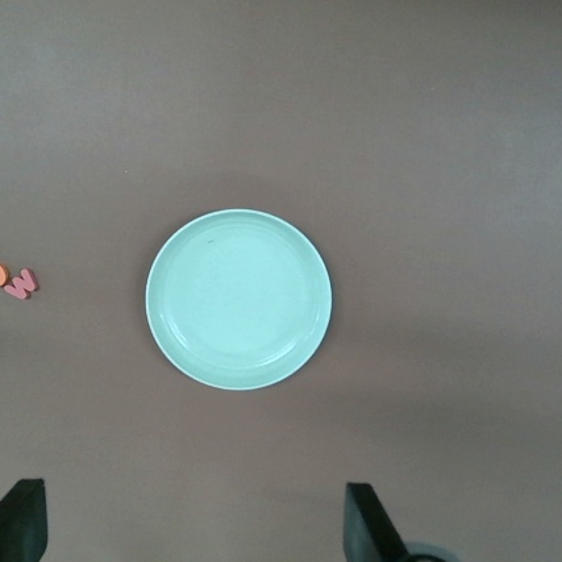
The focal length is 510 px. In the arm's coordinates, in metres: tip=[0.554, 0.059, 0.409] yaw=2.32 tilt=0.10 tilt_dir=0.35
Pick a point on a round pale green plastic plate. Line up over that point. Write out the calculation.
Round pale green plastic plate: at (237, 290)
Where the gripper would land: (234, 286)
Gap right in the picture: about 0.004 m
Gap up in the picture: about -0.005 m
Picture right, in the arm's axes = (cos(yaw), sin(yaw)) = (cos(2.32), sin(2.32)) = (-0.681, 0.732)
Picture up, in the arm's axes = (-sin(yaw), cos(yaw)) = (-0.732, -0.681)
Move = gap right * picture right + gap up * picture up = 0.004 * (-0.681, 0.732) + (-0.005) * (-0.732, -0.681) = (0.001, 0.006) m
New position = tip + move = (0.554, 0.059) + (0.001, 0.006) = (0.555, 0.065) m
Length of the move = sqrt(0.001^2 + 0.006^2) = 0.006 m
Lined up before the move (within 0.02 m)? 0.006 < 0.02, so yes
